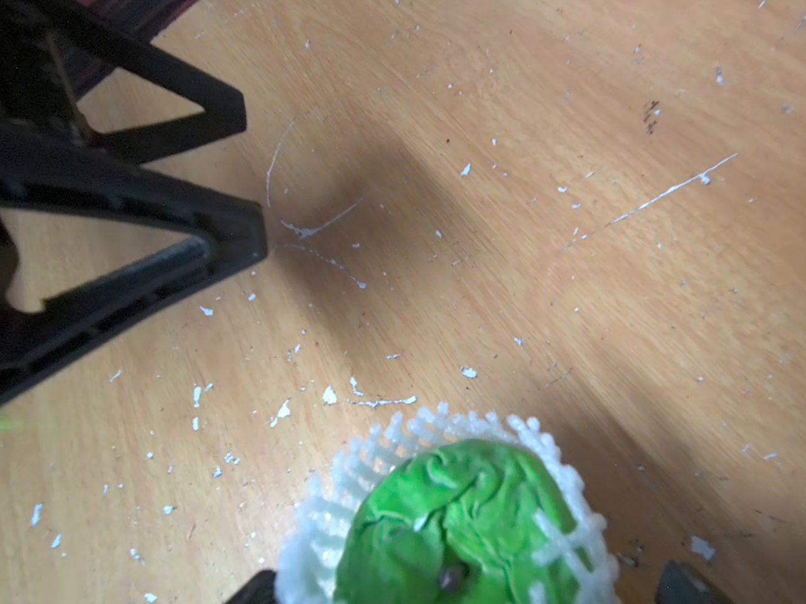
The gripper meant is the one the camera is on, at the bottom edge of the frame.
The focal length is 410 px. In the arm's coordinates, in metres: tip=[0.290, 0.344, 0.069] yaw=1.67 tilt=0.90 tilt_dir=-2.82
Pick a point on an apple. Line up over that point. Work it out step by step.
Apple: at (441, 531)
Where the gripper would land: (466, 588)
Gap right in the image ~ -0.004 m
Gap up in the image ~ 0.011 m
Image right, in the arm's axes = (cos(yaw), sin(yaw)) = (cos(1.67), sin(1.67)) = (-0.099, 0.995)
Image up, in the arm's axes = (-sin(yaw), cos(yaw)) = (-0.995, -0.099)
Move = gap right * image right + gap up * image up = -0.004 * (-0.099, 0.995) + 0.011 * (-0.995, -0.099) = (-0.011, -0.005) m
Goal = tip + move = (0.290, 0.344) + (-0.011, -0.005) = (0.279, 0.339) m
Length of the move = sqrt((-0.011)**2 + (-0.005)**2) = 0.012 m
Lined up before moving (within 0.02 m)? 0.012 < 0.02, so yes
